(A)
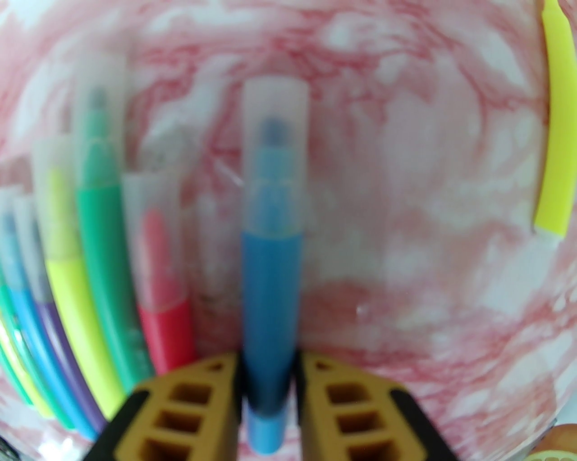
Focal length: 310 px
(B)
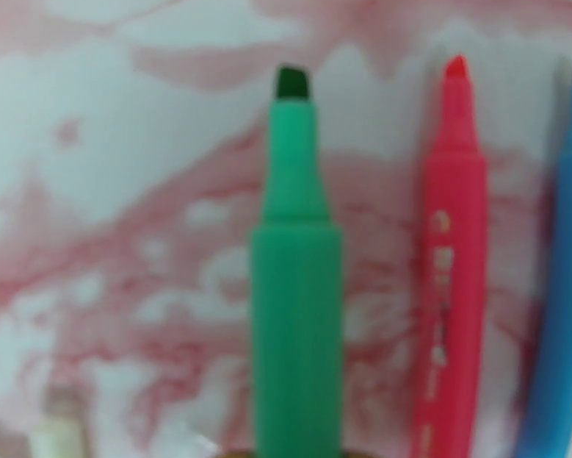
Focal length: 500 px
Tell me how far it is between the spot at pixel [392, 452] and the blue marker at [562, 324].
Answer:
approx. 5.5 cm
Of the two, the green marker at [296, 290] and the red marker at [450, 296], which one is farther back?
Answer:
the red marker
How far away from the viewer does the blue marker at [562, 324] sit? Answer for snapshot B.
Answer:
approx. 10.5 cm
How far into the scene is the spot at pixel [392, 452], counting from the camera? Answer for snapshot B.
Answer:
approx. 11.7 cm
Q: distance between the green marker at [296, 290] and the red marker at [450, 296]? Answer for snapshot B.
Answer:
approx. 4.9 cm
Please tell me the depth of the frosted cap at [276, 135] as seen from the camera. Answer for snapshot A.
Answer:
approx. 6.7 cm
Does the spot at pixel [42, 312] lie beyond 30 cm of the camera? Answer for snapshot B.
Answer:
no
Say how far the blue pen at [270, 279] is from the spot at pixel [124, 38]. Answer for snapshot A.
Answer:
approx. 7.9 cm
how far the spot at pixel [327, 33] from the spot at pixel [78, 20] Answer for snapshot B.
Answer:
approx. 7.1 cm
